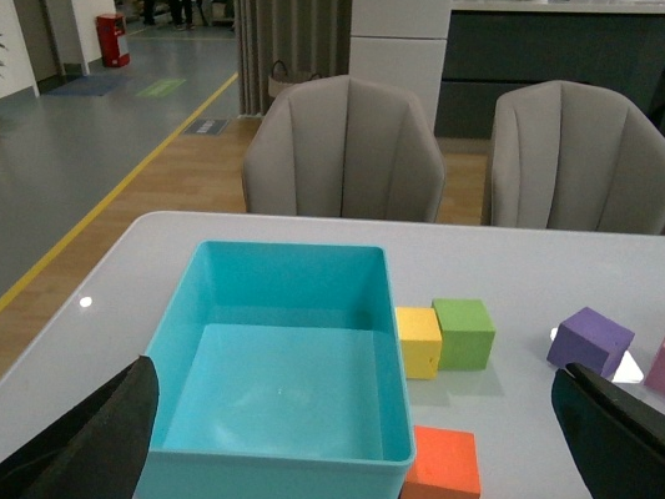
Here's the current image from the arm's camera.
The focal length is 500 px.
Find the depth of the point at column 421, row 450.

That's 414 mm.

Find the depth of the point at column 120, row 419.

That's 81 mm.

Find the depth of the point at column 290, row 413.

That's 518 mm.

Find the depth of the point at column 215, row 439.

That's 484 mm.

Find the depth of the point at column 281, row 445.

That's 483 mm.

